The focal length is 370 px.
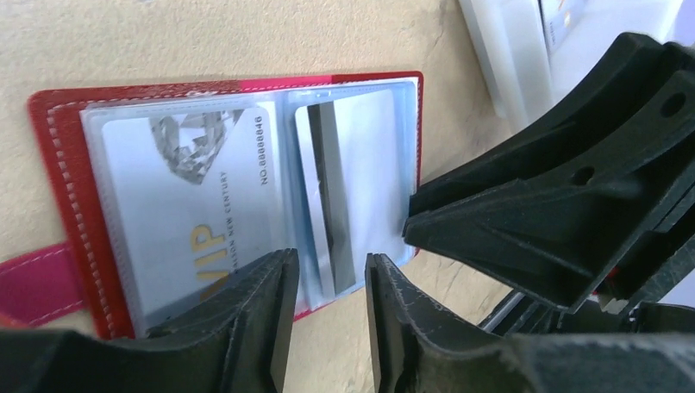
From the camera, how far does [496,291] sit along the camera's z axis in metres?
0.314

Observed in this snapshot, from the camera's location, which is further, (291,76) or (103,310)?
(291,76)

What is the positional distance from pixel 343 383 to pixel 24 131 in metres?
0.177

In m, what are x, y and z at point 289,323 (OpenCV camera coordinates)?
(-0.021, 0.046, 0.134)

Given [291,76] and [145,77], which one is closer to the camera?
[145,77]

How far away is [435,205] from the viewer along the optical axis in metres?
0.195

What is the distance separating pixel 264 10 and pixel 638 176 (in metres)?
0.146

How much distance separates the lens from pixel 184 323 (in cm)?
7.7

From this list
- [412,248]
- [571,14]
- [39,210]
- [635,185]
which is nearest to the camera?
[39,210]

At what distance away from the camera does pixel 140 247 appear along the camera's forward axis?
0.116 meters

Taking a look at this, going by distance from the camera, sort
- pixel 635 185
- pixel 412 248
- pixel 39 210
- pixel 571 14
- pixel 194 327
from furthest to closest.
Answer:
1. pixel 571 14
2. pixel 412 248
3. pixel 635 185
4. pixel 39 210
5. pixel 194 327

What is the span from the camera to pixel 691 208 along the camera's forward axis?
0.132m

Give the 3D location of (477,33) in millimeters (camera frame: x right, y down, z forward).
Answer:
(76, -95, 214)

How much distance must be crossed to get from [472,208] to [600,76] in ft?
0.251

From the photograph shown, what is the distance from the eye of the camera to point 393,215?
7.54 inches

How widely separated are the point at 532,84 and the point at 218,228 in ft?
0.597

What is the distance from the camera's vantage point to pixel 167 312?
12.4 cm

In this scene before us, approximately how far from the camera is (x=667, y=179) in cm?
12.0

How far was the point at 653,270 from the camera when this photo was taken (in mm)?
142

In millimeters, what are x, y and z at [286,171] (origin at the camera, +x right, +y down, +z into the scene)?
(-24, -10, 148)

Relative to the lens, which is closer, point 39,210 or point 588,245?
point 39,210

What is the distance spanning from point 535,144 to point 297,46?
4.42 inches

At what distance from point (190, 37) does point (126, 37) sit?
1.9 cm
